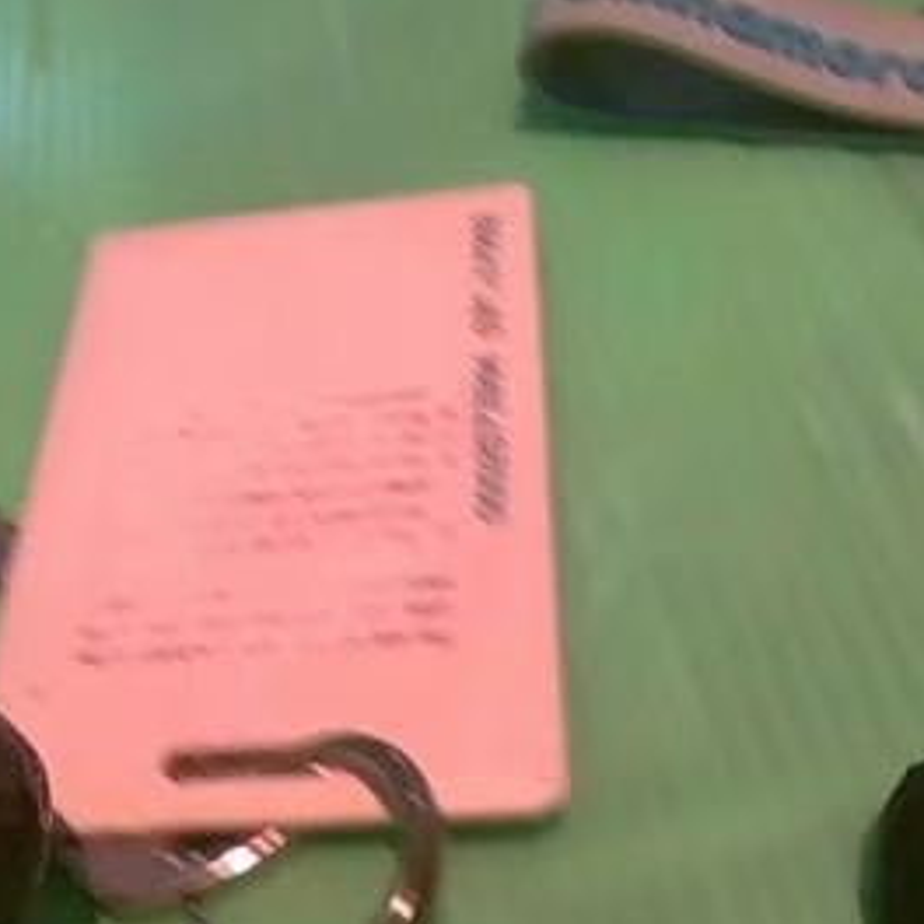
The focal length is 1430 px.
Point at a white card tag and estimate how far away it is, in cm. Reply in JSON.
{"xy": [288, 540], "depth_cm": 13.5}
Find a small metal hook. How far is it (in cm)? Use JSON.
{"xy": [372, 761], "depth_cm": 11.8}
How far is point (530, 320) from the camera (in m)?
0.15
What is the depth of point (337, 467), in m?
0.14
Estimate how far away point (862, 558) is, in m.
0.13
